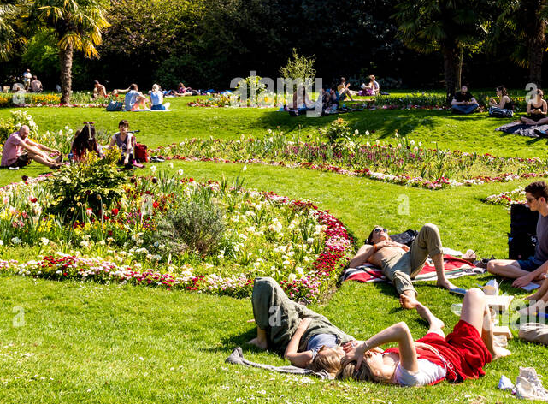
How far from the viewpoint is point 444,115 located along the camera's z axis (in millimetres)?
18580

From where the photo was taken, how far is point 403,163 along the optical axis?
13540mm

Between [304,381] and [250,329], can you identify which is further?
[250,329]

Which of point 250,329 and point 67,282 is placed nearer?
point 250,329

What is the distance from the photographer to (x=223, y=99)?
23080 mm

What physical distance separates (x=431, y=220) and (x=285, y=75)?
13.0 metres

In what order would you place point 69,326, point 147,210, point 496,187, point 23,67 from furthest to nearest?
point 23,67 > point 496,187 > point 147,210 > point 69,326

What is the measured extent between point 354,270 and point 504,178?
6.01 meters

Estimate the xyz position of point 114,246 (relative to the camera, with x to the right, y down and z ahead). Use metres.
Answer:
(-2.07, 0.55, 8.44)

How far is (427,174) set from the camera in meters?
12.7

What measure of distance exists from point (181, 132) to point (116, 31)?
16.5 meters

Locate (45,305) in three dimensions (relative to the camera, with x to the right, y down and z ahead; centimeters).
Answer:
(-233, 103, 666)

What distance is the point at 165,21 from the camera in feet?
106

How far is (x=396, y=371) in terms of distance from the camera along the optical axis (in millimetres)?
5062

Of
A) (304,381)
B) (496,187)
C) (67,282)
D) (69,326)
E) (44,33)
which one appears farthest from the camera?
(44,33)

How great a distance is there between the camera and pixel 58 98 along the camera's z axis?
25.8 metres

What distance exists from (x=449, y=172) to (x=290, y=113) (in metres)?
7.57

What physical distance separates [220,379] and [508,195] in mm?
7369

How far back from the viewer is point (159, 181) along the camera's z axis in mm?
10389

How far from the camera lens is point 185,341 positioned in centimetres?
584

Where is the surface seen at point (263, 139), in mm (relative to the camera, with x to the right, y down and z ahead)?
(-261, -1599, 16157)

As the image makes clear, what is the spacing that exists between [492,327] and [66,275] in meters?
4.68
